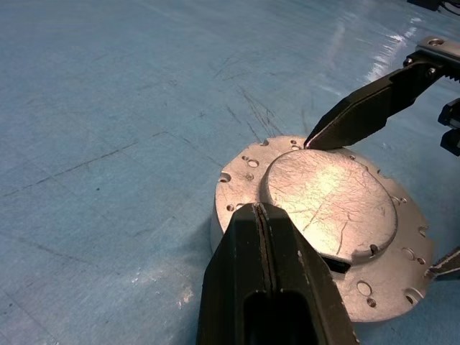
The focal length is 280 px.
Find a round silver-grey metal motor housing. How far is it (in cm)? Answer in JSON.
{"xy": [353, 213], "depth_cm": 10.9}
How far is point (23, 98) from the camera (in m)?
0.17
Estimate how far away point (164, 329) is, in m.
0.11
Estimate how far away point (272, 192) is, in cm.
11.0
